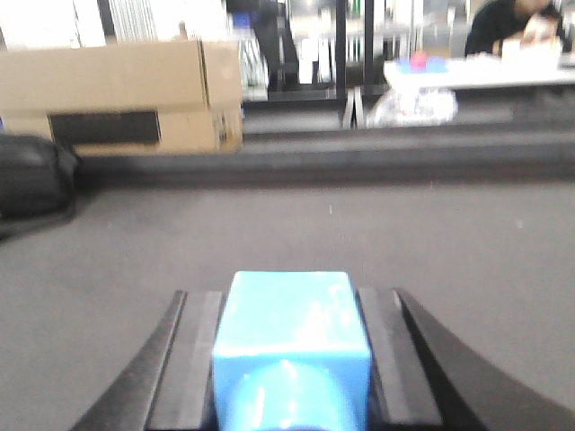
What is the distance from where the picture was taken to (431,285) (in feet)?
1.892

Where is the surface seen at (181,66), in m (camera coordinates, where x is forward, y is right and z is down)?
(0.867, -0.202, -0.259)

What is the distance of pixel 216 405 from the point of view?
79mm

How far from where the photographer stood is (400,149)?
84.3cm

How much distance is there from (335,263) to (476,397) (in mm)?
574

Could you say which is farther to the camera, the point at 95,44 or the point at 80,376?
the point at 95,44

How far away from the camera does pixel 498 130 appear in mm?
1066

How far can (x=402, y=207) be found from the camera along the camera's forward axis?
78.0 cm

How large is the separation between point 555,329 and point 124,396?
1.743 ft

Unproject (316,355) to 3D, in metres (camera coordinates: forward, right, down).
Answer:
(0.084, 0.006, 0.029)

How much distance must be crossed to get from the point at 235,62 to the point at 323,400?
3.451 feet

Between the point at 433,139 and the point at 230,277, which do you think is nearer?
the point at 230,277

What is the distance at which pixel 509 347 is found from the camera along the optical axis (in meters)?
0.471

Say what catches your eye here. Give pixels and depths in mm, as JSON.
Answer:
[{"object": "belt", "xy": [448, 233], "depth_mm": 693}, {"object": "light blue block", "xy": [292, 323], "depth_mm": 92}]

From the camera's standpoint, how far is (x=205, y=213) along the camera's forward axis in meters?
0.826

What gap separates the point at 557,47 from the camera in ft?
6.387

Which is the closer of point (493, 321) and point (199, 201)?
point (493, 321)
